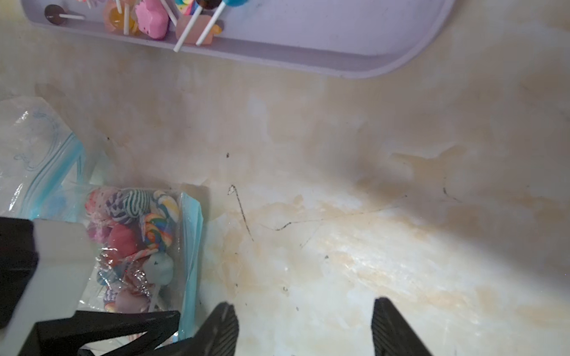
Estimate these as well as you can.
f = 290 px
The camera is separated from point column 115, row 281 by 24.8 cm.
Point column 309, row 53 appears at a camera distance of 13.8 cm.
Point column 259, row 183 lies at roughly 17.6 cm from the camera.
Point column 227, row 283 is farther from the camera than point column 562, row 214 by 10.6 cm.
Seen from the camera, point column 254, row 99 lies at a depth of 16.8 cm.
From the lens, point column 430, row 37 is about 10.6 cm away.
